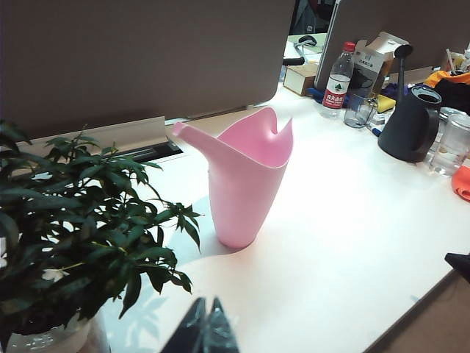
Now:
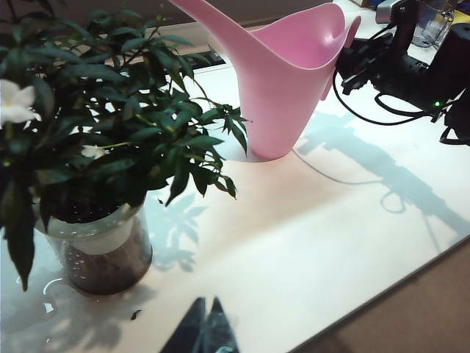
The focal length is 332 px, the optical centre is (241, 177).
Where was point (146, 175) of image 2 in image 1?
[101, 291]
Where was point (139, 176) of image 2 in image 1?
[94, 290]
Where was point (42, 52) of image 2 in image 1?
[8, 193]
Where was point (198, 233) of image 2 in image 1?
[158, 327]
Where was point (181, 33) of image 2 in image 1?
[139, 128]
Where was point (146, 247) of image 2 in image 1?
[104, 348]
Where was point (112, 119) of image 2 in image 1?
[71, 239]
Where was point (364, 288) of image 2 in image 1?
out of view
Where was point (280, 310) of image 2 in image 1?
out of view
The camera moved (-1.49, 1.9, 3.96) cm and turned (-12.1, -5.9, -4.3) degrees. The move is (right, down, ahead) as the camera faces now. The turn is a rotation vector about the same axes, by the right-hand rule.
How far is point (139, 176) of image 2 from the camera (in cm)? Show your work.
Match in image 1: (94, 290)
Lens distortion: small
Corrected for the turn = (94, 290) rotated by (12.1, 5.9, 4.3) degrees = (134, 204)
Shift in y = 204 - 176 = 28 px
Pixels from centre = 204 - 177 = 27 px
Depth = (focal length × move down - pixels from centre × move ahead) / shift = (332 × 1.9 - 27 × 3.96) / 28 = (630.8 - 106.92) / 28 = 523.88 / 28 = 18.7 cm
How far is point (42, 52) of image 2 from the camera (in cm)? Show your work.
Match in image 1: (8, 193)
Lens distortion: small
Corrected for the turn = (8, 193) rotated by (12.1, 5.9, 4.3) degrees = (54, 108)
Shift in y = 108 - 52 = 56 px
Pixels from centre = 108 - 177 = -69 px
Depth = (focal length × move down - pixels from centre × move ahead) / shift = (332 × 1.9 - (-69) × 3.96) / 56 = (630.8 - (-273.24)) / 56 = 904.04 / 56 = 16.1 cm
